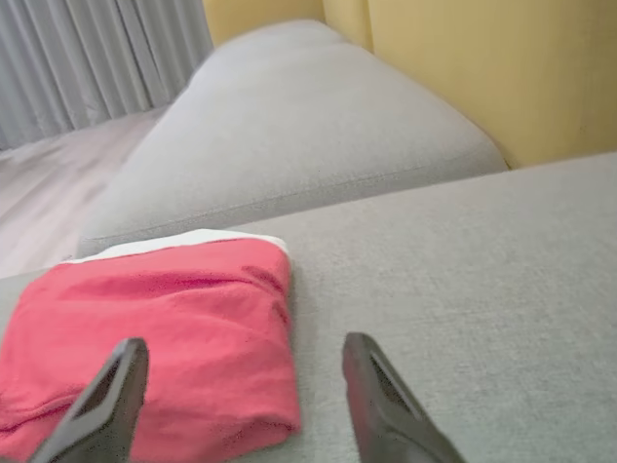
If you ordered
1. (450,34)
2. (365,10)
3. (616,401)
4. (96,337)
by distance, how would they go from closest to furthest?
(616,401) < (96,337) < (450,34) < (365,10)

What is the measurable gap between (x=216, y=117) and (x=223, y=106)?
8.4 cm

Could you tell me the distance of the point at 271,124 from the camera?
73.5 cm

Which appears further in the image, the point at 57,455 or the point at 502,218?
the point at 502,218

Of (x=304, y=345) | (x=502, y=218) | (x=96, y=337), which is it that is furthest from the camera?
(x=502, y=218)

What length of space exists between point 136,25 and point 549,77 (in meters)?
3.484

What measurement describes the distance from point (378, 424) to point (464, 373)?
14.2cm

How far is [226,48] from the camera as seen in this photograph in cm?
223.0

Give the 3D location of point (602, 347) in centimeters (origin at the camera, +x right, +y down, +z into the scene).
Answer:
(12.3, 5.0, 21.5)

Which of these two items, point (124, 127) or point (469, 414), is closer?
point (469, 414)

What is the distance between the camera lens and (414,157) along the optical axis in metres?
0.593

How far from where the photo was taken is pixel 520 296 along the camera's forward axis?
25.3 cm

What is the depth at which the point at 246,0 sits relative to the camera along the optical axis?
2661mm

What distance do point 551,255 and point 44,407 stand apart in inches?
10.66

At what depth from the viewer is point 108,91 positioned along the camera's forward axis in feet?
11.779

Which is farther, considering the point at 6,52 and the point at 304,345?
the point at 6,52

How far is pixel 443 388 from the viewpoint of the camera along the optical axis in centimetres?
20.4

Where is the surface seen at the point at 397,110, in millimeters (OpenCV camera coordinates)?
(116, -159, 710)

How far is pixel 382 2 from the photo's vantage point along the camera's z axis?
1.321 metres

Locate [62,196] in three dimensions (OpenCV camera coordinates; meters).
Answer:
(-1.098, -0.167, 2.081)

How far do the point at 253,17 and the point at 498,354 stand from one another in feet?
9.049

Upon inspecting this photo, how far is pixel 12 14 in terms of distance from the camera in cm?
333.1

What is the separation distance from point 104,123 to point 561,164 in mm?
3751
